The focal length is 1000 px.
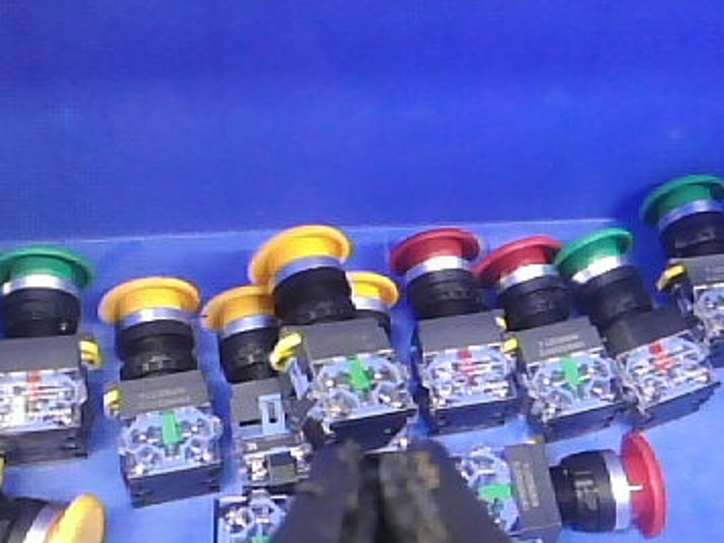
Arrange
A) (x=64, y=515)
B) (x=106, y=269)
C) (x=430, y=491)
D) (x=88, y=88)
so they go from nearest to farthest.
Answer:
(x=430, y=491), (x=64, y=515), (x=88, y=88), (x=106, y=269)

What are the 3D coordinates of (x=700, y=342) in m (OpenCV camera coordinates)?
(0.132, 0.028, 0.391)

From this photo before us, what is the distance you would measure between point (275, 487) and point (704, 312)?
18.2 centimetres

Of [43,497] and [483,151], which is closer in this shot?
[43,497]

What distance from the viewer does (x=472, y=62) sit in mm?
361

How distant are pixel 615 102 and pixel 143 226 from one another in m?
0.196

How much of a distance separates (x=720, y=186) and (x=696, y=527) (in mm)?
145

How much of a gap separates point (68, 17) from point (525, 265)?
192mm

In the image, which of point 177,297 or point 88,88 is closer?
point 88,88

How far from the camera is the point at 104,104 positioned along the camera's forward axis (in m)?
0.360

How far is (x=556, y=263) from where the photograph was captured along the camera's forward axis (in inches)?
15.86

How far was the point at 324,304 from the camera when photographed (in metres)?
0.349

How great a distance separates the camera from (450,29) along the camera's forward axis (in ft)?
1.140

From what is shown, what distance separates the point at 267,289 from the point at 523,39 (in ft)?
0.422

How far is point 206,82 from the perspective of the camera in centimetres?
35.6

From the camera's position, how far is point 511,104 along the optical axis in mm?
382

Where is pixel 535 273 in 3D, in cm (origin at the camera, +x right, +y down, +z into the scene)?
(6.9, 0.1, 39.6)

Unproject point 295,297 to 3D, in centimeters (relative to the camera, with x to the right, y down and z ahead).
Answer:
(-2.3, 0.9, 35.1)

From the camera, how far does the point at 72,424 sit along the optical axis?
1.144 ft

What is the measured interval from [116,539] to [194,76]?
6.49 inches

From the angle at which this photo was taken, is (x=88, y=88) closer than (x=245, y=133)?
Yes

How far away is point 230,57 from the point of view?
34.8 cm

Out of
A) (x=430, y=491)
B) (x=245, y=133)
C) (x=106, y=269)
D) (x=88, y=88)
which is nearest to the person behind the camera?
(x=430, y=491)
